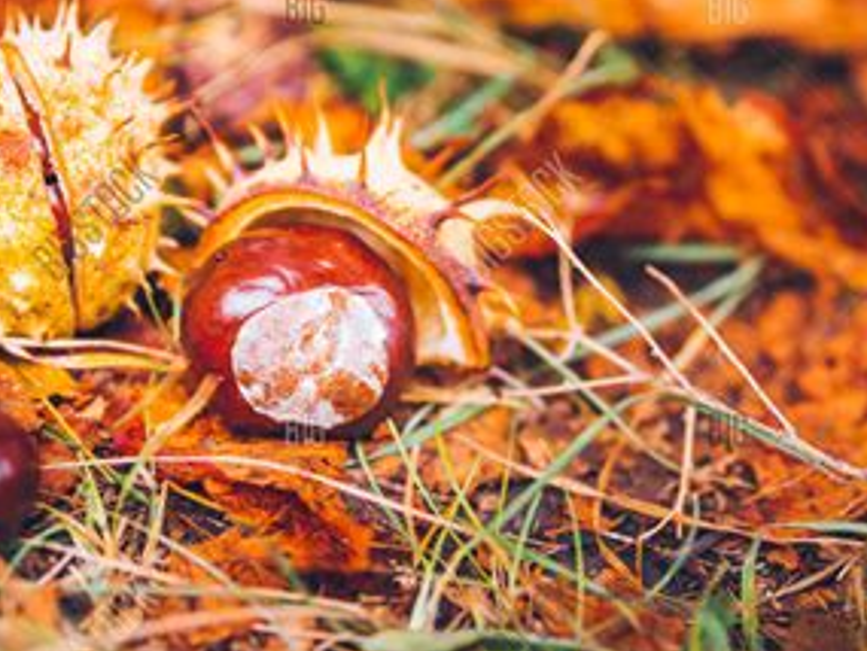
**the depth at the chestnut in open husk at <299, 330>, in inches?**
11.2 inches

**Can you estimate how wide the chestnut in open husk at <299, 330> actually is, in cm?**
3.3 centimeters

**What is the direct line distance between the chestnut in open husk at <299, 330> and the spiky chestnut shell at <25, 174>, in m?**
0.047 meters

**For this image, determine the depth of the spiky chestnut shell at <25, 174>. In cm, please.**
28.0 centimeters

